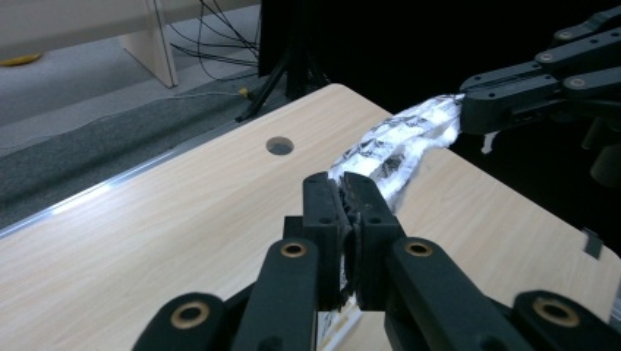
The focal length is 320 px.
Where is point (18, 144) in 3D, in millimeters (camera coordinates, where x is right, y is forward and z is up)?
(-1224, 1325, 129)

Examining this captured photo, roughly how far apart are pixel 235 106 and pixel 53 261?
1.376 m

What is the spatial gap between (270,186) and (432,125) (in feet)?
1.192

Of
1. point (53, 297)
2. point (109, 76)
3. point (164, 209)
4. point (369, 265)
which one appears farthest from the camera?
point (109, 76)

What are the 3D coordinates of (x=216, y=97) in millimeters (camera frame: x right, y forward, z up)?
(-500, 1703, 417)

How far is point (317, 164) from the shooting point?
54.2 centimetres

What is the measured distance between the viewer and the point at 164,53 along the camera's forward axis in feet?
5.139

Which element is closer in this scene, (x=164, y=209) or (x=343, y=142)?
(x=164, y=209)

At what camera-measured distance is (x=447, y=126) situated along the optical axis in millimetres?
159

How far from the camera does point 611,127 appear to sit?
0.464ft

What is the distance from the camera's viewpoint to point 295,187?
501mm

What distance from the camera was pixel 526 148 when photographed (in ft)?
3.051

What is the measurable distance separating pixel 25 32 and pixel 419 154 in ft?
5.245

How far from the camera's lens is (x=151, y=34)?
1548 millimetres

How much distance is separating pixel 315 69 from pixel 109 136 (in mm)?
1001

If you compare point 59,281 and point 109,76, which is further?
point 109,76

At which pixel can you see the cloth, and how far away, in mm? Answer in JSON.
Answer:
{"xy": [399, 144], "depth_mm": 152}

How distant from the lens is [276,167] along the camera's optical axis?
52.5 cm
